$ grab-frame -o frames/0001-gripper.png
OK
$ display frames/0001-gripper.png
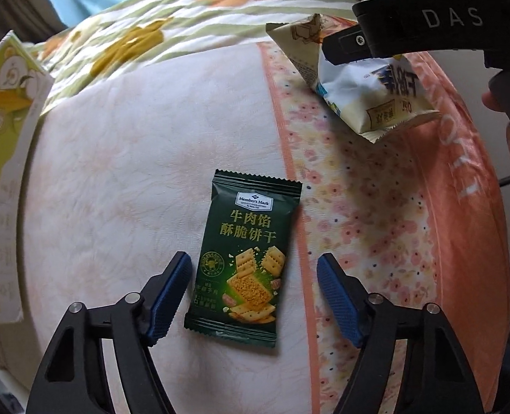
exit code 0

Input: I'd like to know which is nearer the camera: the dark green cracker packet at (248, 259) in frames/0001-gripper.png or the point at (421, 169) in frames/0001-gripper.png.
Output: The dark green cracker packet at (248, 259) in frames/0001-gripper.png.
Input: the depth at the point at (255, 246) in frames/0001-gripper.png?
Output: 4.7 inches.
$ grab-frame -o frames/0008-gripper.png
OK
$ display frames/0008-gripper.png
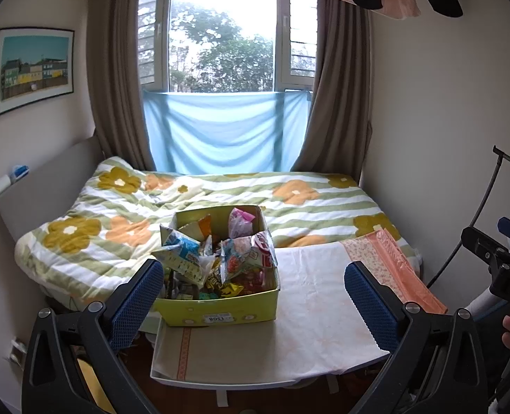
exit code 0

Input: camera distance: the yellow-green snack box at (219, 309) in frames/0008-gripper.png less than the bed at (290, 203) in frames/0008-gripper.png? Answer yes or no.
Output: Yes.
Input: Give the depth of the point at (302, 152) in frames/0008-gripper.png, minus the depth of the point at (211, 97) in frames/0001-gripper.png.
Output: 59.1 inches.
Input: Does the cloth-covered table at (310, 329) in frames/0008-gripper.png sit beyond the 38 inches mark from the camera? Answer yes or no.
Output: No.
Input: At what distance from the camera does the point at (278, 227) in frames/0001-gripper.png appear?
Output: 4.9 inches.
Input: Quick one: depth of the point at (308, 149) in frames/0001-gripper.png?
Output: 5.8 inches.
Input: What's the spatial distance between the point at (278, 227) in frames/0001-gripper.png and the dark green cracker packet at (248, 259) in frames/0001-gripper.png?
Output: 1.0 inches.
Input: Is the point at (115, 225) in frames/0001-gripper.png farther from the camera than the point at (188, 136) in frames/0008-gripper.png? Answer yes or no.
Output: No.
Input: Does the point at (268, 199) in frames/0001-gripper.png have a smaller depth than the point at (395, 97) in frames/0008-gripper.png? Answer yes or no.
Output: Yes.
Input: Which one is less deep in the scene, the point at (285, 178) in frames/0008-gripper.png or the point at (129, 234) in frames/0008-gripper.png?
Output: The point at (129, 234) in frames/0008-gripper.png.
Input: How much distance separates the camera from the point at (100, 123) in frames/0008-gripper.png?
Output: 50.2 inches.
